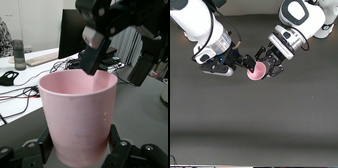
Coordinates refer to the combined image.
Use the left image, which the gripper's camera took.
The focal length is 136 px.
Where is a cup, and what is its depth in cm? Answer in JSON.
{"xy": [78, 115], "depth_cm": 9.5}
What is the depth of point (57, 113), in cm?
9.7
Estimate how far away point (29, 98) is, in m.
0.778
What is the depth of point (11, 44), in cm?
142.2
